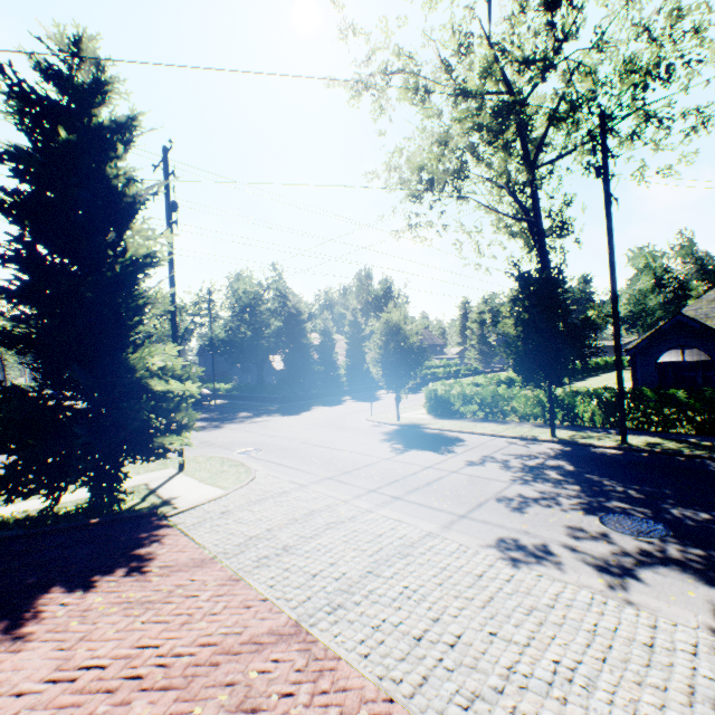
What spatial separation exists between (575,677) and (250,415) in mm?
25813

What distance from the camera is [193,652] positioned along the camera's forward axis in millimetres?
4305

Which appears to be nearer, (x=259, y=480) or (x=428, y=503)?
(x=428, y=503)

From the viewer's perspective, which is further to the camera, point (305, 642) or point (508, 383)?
point (508, 383)

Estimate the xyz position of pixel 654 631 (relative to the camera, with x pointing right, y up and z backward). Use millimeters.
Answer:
(3678, -3401, -4434)

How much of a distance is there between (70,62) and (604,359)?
218 feet

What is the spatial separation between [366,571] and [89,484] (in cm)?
675

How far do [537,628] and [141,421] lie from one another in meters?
8.33

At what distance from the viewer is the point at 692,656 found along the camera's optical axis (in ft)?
13.3

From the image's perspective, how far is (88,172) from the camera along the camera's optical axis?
8266mm

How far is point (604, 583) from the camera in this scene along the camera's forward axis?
17.7 ft

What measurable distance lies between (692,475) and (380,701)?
10646 mm

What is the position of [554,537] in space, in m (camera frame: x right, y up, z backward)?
(3.76, -3.44, -6.81)

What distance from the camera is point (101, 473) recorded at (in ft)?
27.9

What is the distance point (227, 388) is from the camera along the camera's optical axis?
43031mm

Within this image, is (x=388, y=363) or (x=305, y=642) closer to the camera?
(x=305, y=642)

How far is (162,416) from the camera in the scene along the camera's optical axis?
8.59 meters

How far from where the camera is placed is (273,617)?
5090 millimetres

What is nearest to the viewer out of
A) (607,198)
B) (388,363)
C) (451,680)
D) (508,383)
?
(451,680)

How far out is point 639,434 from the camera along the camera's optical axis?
14.2 meters

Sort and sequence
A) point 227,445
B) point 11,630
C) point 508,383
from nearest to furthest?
point 11,630 < point 227,445 < point 508,383

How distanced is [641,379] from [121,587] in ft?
87.4

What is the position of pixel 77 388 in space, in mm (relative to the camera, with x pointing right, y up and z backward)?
(-7345, -806, -9383)
